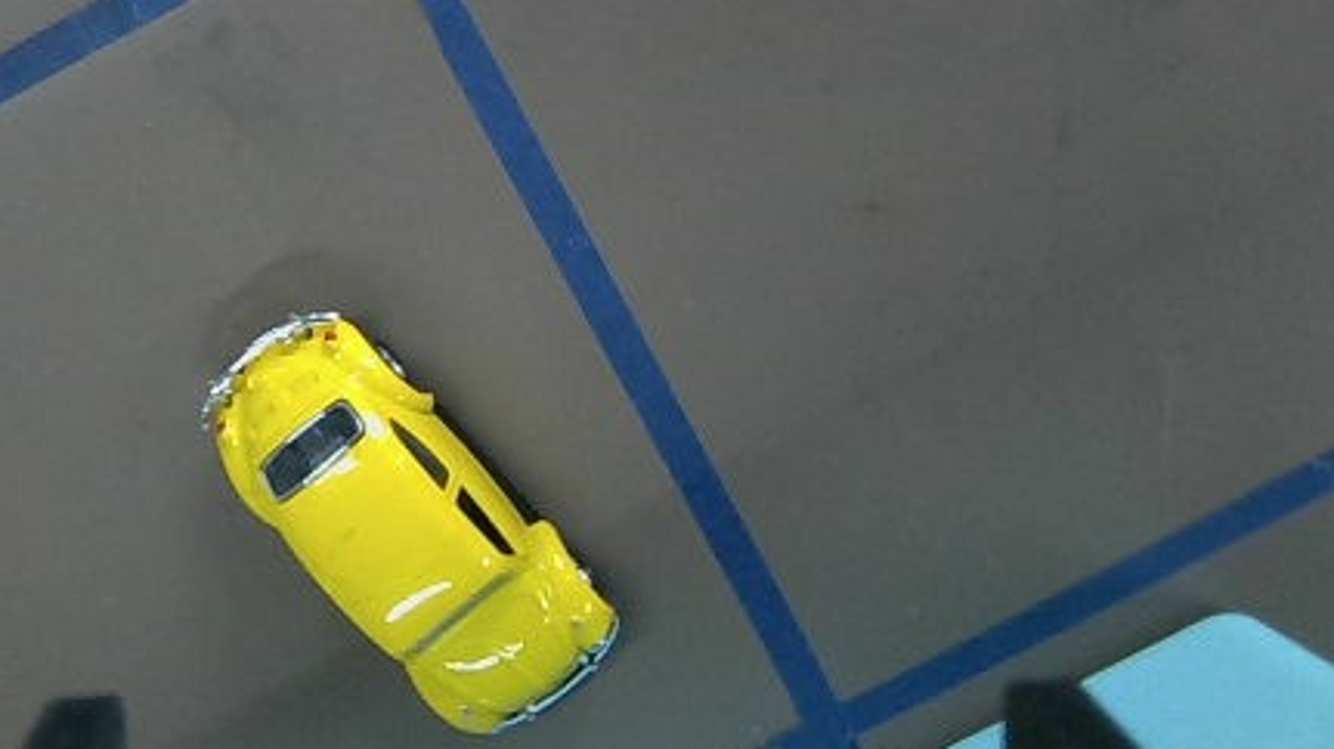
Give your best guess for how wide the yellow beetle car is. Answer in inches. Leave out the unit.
1.8
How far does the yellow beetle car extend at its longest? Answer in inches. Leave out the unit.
4.3
